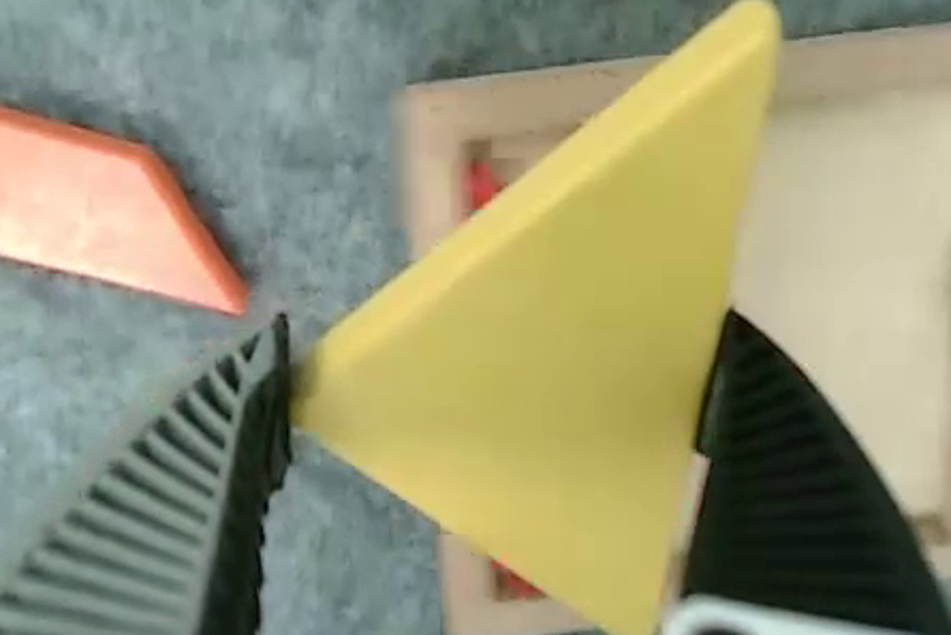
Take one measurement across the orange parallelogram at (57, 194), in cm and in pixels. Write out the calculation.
Actual span ≈ 2.7 cm
Edge pixels: (38, 265), (76, 127)
Span in the image = sqrt((76 - 38)^2 + (265 - 127)^2) = 143 px
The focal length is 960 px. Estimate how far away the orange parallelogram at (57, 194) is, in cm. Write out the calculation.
Depth = focal length * actual span / span in the image = 960 * 2.7 / 143 = 18.1 cm
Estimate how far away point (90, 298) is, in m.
0.182
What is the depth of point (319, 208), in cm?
17.7
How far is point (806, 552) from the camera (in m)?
0.085
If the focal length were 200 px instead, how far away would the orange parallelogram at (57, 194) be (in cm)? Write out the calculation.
Depth = focal length * actual span / span in the image = 200 * 2.7 / 143 = 3.8 cm
